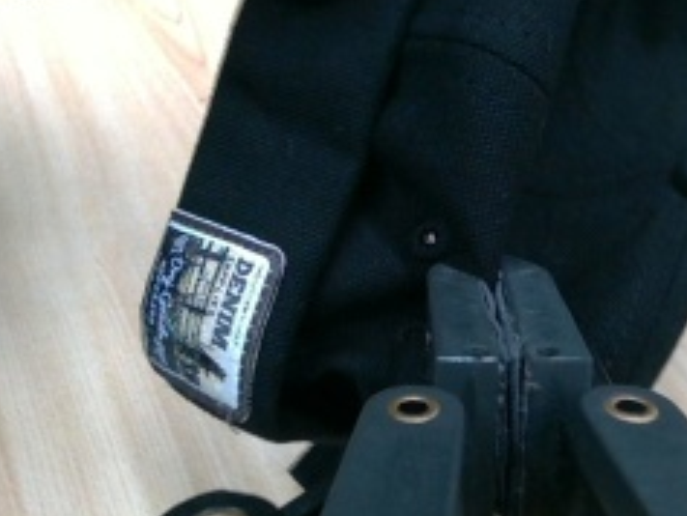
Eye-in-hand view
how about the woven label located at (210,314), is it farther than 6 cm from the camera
Yep
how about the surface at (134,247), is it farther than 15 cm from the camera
Yep
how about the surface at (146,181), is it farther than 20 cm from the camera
Yep
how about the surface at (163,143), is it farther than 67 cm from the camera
Nope
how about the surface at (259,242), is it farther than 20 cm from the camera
Nope
